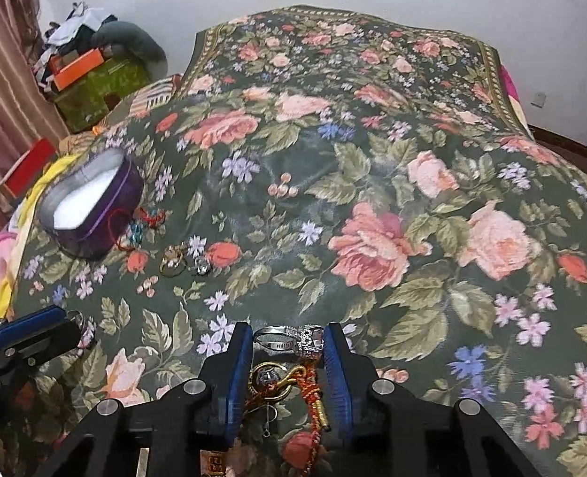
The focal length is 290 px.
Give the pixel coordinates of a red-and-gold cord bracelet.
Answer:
(293, 402)

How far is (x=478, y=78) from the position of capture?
1.605 ft

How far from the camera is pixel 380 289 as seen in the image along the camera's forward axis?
140 millimetres

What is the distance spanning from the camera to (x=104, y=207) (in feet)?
0.586

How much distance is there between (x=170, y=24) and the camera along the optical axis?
1.182 metres

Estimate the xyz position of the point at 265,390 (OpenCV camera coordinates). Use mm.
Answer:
(-13, 70, 120)

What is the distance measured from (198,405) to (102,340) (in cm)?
12.0

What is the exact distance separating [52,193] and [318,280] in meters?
0.253

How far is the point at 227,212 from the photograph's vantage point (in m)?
0.189

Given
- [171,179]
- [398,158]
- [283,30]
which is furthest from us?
[283,30]

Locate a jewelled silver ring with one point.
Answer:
(293, 338)

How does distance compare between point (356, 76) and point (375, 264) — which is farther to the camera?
point (356, 76)

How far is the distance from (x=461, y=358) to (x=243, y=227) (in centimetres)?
14.4

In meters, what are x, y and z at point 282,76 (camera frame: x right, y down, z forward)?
(-0.019, -0.314, 0.500)

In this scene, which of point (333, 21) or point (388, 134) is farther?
point (333, 21)

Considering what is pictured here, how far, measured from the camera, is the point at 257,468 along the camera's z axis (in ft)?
0.315

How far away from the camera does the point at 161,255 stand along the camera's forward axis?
0.597ft

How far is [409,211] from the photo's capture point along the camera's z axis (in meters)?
0.166

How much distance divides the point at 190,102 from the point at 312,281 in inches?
9.83
